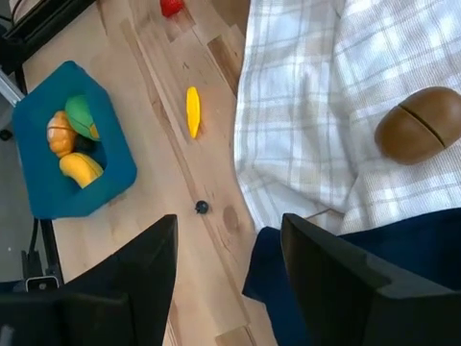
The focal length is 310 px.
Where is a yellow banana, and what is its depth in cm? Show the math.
Location: (79, 167)
Opposite edges: (70, 177), (89, 158)
Apparent span = √((89 − 70)² + (177 − 158)²) = 27 px
Physical span ≈ 3.5 cm
Depth = focal length × physical span ÷ apparent span = 310 × 3.5 ÷ 27 = 40.2 cm
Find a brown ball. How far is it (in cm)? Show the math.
Location: (423, 125)
Opposite edges: (406, 99), (439, 152)
Apparent span = √((439 − 406)² + (152 − 99)²) = 62 px
Physical span ≈ 4.8 cm
Depth = focal length × physical span ÷ apparent span = 310 × 4.8 ÷ 62 = 24.0 cm
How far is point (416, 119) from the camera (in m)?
0.233
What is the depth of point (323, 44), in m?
0.330
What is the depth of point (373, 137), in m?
0.279
